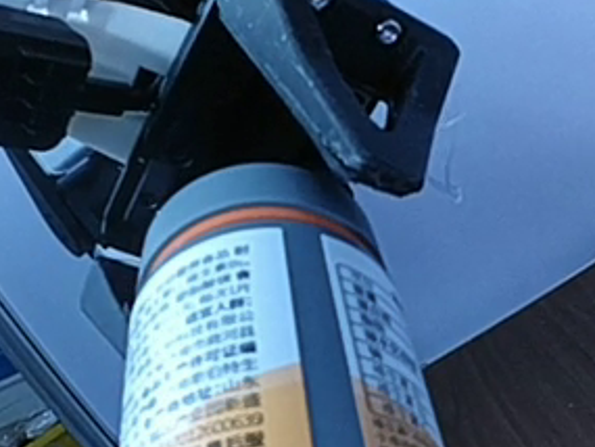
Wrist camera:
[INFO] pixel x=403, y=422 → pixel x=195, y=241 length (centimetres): 5
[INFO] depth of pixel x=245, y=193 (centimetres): 13
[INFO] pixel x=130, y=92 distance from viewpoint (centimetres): 21
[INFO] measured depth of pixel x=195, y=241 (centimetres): 12
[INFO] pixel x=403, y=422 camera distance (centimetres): 9
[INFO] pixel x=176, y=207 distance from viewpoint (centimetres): 13
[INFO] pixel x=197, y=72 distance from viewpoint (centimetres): 19
